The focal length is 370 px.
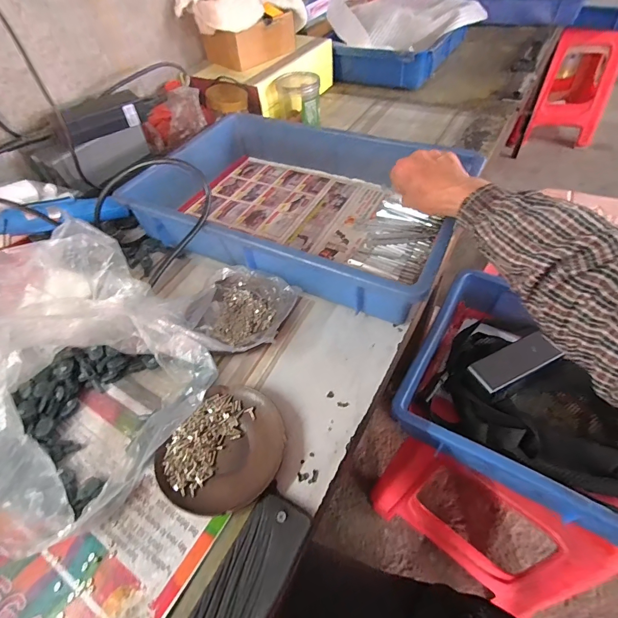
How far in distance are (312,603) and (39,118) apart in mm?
761

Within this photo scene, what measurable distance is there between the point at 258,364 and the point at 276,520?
0.160 metres

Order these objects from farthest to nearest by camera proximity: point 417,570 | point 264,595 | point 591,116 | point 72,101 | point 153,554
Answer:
point 591,116 → point 417,570 → point 72,101 → point 153,554 → point 264,595

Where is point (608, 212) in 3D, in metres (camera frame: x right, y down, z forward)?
(0.652, -0.211, 0.798)

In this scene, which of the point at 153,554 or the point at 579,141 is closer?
the point at 153,554

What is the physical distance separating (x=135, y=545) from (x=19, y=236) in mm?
447

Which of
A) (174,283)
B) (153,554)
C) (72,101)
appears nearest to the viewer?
(153,554)

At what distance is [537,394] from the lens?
53.8 centimetres

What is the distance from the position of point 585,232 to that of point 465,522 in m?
0.795

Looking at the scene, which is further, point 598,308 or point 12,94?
point 12,94

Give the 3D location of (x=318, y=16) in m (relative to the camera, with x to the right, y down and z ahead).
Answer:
(0.022, -0.687, 0.859)

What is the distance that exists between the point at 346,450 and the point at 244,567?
122 mm

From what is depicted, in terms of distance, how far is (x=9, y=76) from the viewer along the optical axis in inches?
20.31

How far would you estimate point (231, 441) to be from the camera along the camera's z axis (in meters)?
0.343

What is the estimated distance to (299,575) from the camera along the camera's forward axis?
423 millimetres

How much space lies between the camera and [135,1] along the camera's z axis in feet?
2.037

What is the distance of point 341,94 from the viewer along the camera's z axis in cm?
86.3

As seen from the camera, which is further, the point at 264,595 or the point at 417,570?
the point at 417,570

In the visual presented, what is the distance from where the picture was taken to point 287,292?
1.365 feet

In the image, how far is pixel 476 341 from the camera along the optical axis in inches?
22.50

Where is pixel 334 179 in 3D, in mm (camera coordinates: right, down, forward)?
(44, -221, 626)

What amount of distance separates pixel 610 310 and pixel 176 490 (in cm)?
36.8

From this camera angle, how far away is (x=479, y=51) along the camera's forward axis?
0.920 meters
